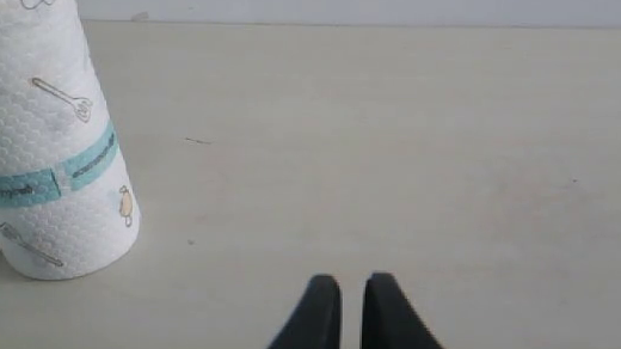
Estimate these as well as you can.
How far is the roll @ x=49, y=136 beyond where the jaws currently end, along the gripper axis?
roughly 18.9 cm
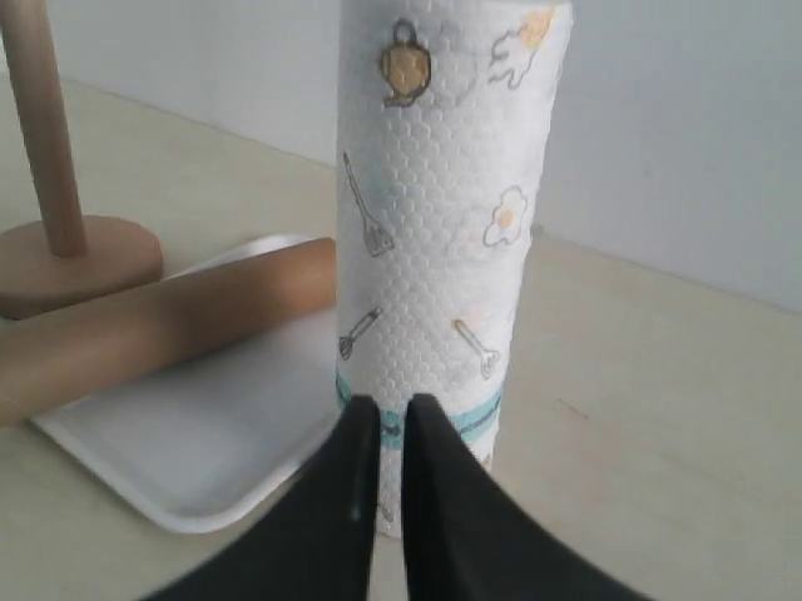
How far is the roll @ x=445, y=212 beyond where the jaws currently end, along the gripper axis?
roughly 10.9 cm
